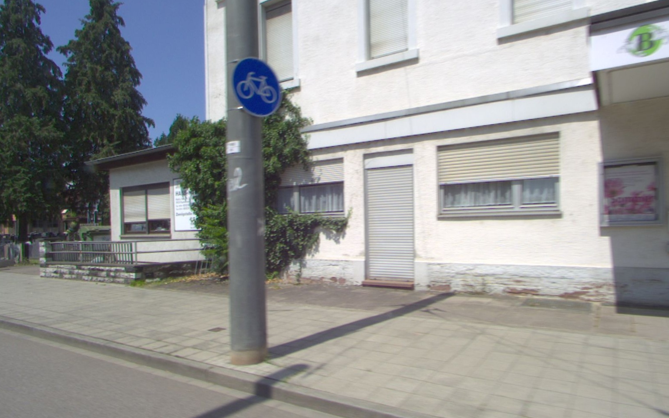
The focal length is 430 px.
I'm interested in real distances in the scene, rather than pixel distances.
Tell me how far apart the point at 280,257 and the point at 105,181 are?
2232cm

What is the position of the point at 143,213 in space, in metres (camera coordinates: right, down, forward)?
(-6.08, 0.14, 13.97)

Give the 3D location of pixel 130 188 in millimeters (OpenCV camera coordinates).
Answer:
(-6631, -622, 14330)

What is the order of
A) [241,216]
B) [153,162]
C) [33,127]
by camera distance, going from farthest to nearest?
1. [33,127]
2. [153,162]
3. [241,216]

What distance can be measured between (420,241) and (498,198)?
5.47 ft

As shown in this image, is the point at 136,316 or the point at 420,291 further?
the point at 420,291

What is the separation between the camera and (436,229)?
824 centimetres

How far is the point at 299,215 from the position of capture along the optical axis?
10.2m

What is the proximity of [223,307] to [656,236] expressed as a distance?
7110 mm

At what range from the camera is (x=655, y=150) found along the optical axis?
6.31 meters

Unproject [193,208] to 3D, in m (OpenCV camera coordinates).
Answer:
(-3.73, 0.00, 11.50)

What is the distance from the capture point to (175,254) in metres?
12.9

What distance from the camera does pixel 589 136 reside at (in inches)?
268

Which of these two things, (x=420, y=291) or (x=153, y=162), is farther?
(x=153, y=162)

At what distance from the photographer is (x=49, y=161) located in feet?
85.8

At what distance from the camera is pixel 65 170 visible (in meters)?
26.5

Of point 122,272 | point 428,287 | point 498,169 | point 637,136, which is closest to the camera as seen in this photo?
point 637,136

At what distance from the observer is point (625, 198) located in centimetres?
648

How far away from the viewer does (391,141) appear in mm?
8839

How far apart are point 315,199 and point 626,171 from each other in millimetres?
6173

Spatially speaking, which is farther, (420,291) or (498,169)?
(420,291)

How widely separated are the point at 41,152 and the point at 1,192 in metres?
3.66

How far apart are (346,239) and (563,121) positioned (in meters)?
4.75
